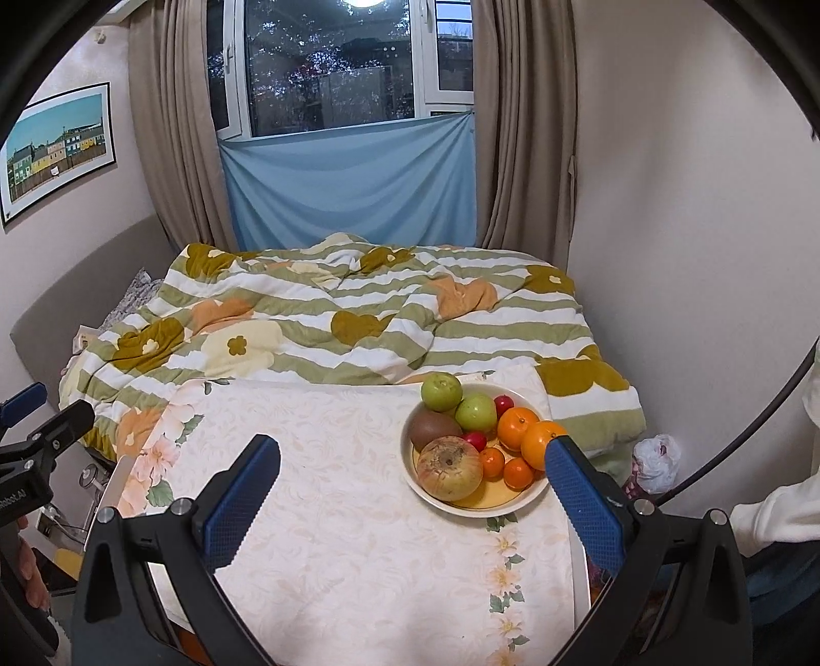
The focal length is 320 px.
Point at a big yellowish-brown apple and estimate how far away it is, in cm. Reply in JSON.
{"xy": [450, 467], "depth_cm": 30.6}
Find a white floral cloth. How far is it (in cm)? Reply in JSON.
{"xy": [359, 538], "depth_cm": 30.8}
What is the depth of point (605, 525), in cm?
6.4
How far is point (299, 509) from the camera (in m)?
0.335
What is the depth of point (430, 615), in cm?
23.6
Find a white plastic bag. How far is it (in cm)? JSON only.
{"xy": [659, 461], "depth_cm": 56.9}
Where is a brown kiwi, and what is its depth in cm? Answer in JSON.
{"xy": [433, 429], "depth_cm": 37.2}
